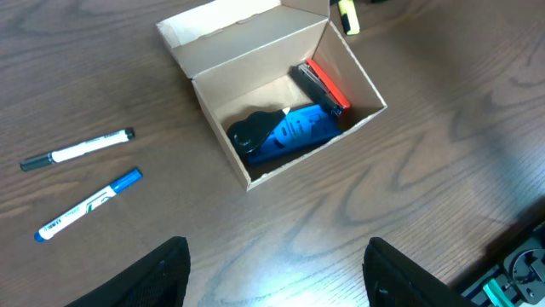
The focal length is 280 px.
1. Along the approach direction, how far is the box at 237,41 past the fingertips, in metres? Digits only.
0.319
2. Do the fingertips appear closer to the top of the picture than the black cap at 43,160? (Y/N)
N
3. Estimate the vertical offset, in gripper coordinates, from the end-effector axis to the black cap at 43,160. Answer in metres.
0.091 down
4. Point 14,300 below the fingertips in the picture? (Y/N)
Y
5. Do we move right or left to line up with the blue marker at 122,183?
left
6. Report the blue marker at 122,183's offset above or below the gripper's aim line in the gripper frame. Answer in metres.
0.120 down
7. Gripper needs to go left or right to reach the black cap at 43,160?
left
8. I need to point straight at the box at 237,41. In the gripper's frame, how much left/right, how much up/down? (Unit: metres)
0.049 to the left, 0.045 up
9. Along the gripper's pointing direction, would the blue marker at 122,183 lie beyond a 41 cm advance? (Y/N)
N
